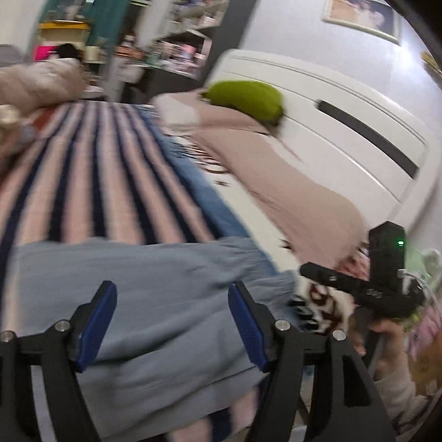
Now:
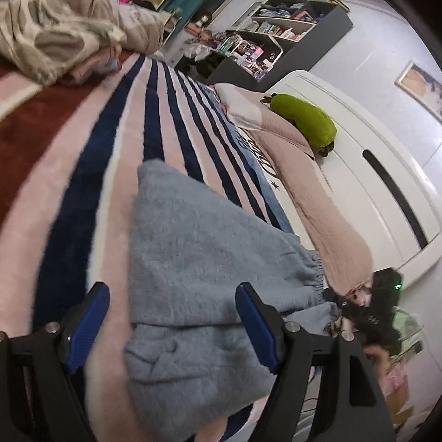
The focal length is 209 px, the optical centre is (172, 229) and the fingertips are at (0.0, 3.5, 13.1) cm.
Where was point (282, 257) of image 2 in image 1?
[181, 279]
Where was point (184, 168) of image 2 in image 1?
[88, 221]
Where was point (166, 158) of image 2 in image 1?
[68, 220]
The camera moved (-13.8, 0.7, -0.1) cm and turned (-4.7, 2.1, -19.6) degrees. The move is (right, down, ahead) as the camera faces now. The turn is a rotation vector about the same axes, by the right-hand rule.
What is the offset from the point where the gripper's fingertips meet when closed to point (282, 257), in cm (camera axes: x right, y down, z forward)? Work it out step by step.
In image 1: (181, 279)
Lens distortion: too large to triangulate
Estimated depth: about 21.6 cm
Right of the camera: about 12.7 cm
Down from the camera: about 3.2 cm
Offset = (right, down, depth) - fingertips = (12.7, 3.2, 21.6) - (0.0, 3.5, 13.1) = (12.7, -0.3, 8.5) cm
Between the fingers? no
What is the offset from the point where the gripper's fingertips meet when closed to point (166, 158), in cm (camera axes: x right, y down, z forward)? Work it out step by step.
In image 1: (68, 220)
Lens distortion: too large to triangulate
Estimated depth: about 27.2 cm
Right of the camera: about -0.9 cm
Down from the camera: about -9.6 cm
Offset = (right, down, depth) - fingertips = (-0.9, -9.6, 27.2) - (0.0, 3.5, 13.1) = (-0.9, -13.1, 14.1) cm
Between the fingers? no
